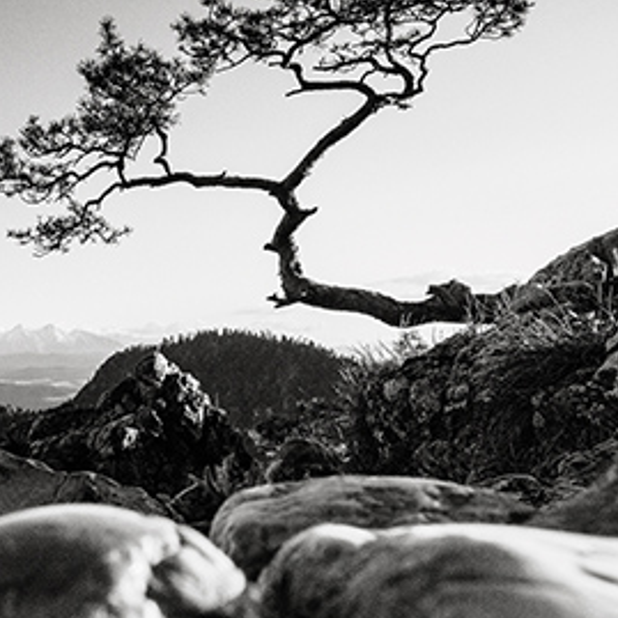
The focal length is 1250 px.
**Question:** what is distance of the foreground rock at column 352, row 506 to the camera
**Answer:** 2368 millimetres.

